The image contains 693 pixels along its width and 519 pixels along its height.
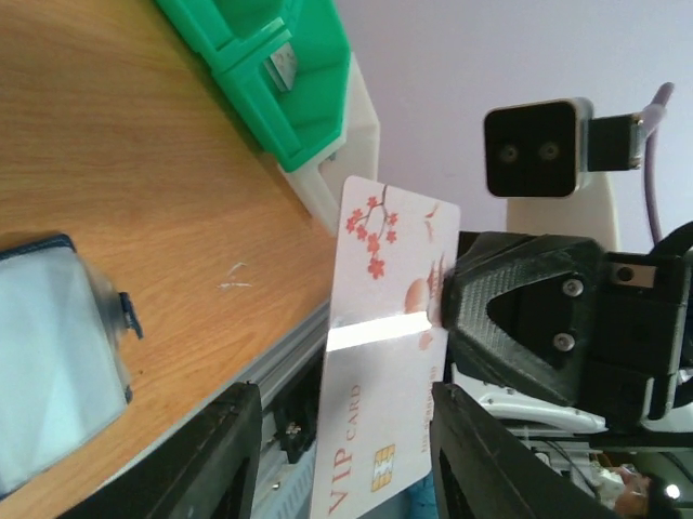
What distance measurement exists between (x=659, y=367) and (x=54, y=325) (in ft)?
0.84

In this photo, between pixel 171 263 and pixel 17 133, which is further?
pixel 171 263

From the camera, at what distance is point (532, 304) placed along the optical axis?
0.17m

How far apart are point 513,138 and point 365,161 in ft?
1.21

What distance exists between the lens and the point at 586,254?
0.510ft

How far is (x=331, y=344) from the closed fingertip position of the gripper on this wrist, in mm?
14

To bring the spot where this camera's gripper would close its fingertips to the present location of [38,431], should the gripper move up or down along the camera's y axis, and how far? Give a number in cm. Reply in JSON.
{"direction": "down", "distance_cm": 4.5}

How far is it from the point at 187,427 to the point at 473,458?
0.159 ft

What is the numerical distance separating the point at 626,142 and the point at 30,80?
284mm

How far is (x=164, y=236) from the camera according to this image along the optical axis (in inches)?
11.56

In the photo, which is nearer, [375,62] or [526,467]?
[526,467]

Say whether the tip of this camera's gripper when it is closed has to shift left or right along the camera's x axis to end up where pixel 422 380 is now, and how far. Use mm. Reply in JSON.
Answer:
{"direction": "right", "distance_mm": 23}

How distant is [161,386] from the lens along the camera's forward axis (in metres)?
0.28

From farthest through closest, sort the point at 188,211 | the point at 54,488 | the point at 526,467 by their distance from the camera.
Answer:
the point at 188,211 > the point at 54,488 > the point at 526,467

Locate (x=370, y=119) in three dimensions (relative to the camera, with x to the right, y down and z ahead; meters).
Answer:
(0.037, -0.184, 0.570)

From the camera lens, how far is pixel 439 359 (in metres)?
0.13

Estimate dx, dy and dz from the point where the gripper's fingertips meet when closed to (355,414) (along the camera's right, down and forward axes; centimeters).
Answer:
(0.3, 0.6, 1.2)

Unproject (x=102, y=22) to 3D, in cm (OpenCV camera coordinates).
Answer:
(-15.1, -14.7, 26.3)

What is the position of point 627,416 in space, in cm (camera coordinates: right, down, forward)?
(10.4, 5.9, 15.3)

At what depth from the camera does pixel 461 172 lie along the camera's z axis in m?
0.68

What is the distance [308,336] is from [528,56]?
0.52 m

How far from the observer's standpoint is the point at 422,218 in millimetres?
116

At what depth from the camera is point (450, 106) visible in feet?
2.18

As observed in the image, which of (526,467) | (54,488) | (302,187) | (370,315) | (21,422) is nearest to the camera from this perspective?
(526,467)

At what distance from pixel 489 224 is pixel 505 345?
0.59 metres

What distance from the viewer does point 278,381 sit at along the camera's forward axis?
415mm
